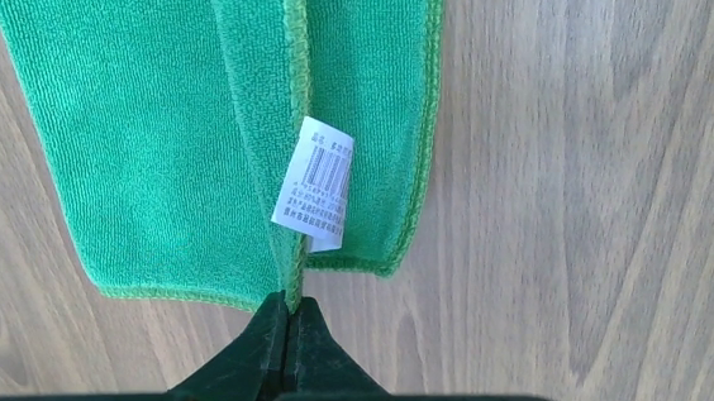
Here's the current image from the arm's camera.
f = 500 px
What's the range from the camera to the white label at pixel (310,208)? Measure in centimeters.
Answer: I'd estimate 14.0 cm.
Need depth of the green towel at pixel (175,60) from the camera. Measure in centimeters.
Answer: Roughly 16.3 cm from the viewpoint.
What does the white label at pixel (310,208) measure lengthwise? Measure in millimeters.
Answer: close to 31 mm
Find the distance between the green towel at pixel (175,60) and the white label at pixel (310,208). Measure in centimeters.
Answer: 7.1 cm
